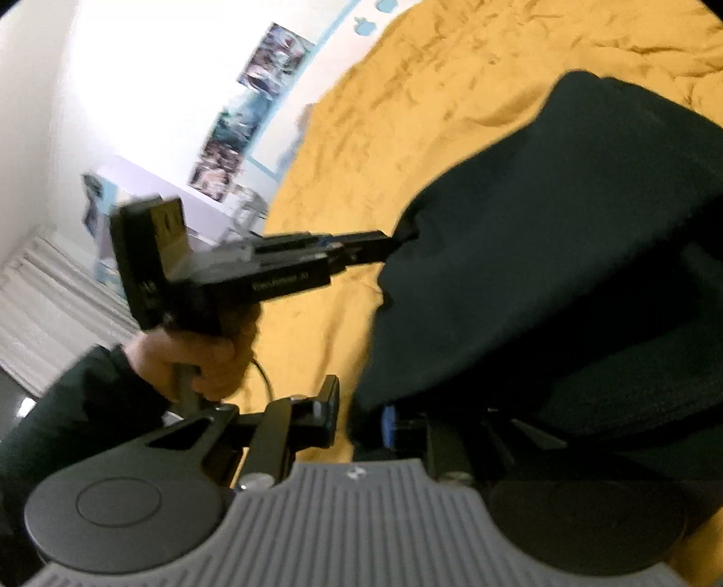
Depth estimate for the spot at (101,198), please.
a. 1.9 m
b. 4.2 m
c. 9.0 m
a.
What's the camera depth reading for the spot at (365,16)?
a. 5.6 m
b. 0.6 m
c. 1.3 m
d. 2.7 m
c.
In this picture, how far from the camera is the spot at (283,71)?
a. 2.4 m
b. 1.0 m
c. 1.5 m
c.
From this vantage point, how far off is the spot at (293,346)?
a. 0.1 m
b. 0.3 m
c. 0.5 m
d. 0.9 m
c.
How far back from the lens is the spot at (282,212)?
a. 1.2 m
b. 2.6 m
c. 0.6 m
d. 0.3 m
a.
